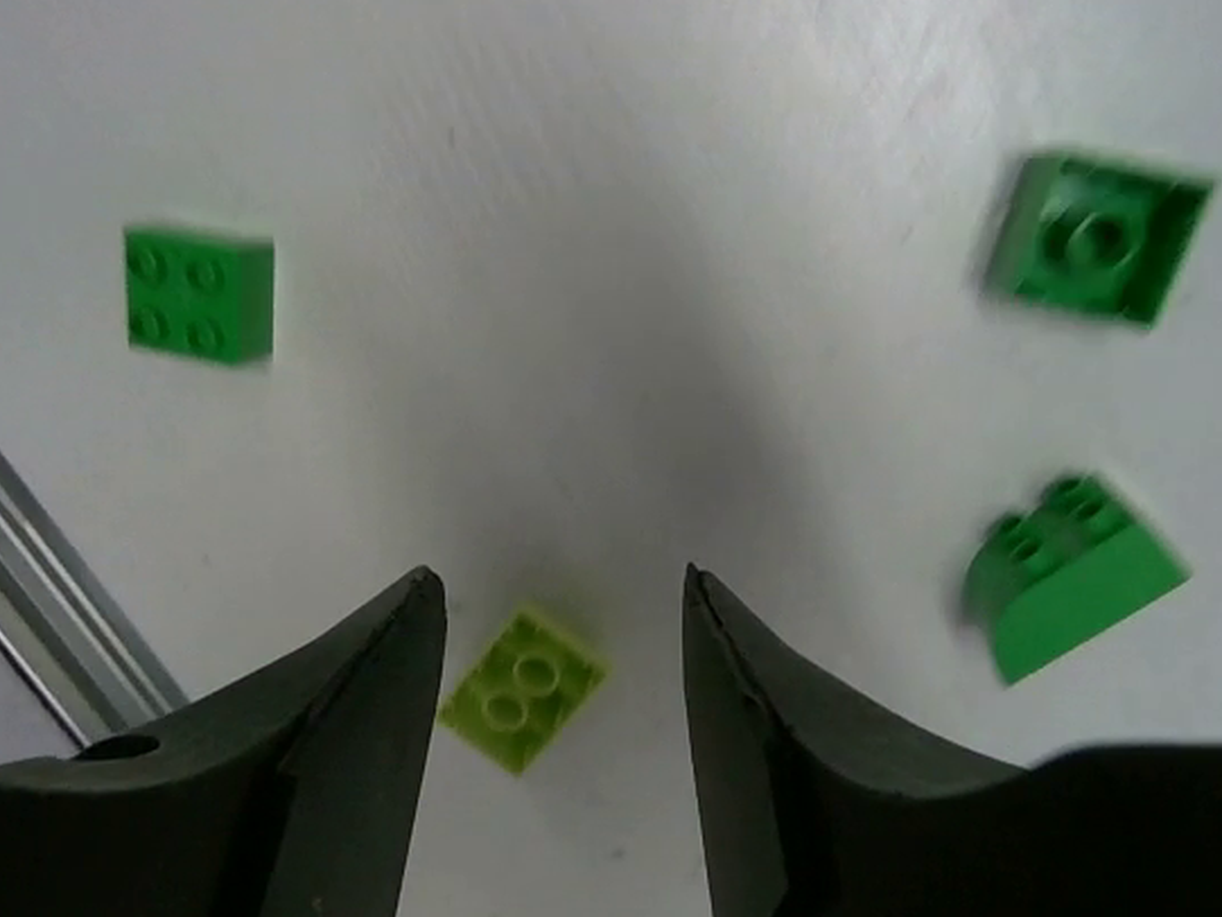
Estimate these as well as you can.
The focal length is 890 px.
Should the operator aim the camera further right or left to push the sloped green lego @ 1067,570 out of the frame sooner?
Left
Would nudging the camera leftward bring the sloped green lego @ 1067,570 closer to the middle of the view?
No
